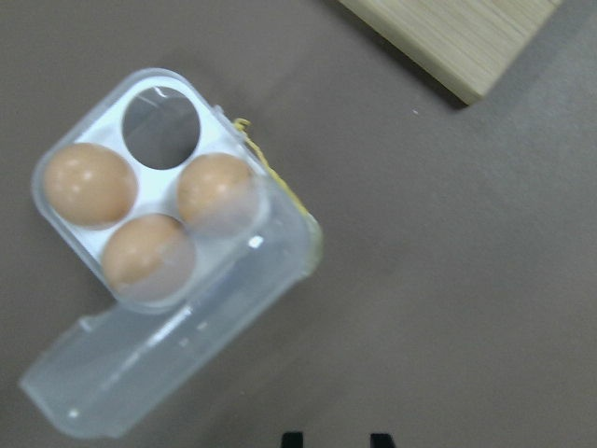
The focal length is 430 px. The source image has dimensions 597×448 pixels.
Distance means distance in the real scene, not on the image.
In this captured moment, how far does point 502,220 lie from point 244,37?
0.192 meters

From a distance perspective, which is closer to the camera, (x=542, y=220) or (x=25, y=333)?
(x=542, y=220)

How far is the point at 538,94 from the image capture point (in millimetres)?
256

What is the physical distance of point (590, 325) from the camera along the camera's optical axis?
0.866ft

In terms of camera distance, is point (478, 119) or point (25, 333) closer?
point (478, 119)

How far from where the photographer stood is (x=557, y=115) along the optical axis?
10.13 inches

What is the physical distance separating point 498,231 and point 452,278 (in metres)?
0.039

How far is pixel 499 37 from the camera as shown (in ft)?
0.806

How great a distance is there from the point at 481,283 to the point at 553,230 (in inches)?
2.10

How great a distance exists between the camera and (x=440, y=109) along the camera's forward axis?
0.259 metres

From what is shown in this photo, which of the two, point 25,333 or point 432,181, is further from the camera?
point 25,333

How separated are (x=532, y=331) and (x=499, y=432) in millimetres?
67

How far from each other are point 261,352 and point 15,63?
24.1 centimetres

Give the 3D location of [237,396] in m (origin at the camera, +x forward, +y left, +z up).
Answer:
(0.276, 0.038, -0.110)

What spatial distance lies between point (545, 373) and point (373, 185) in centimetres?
15.8

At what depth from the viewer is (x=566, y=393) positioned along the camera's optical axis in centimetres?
26.7

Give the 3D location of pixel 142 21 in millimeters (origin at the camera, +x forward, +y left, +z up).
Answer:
(268, 96, 125)

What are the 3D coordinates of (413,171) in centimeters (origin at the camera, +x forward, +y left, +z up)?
(26.2, -7.1, 3.2)

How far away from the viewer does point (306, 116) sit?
0.866 ft

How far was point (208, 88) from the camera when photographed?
0.266 m

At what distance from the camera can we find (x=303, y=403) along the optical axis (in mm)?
274
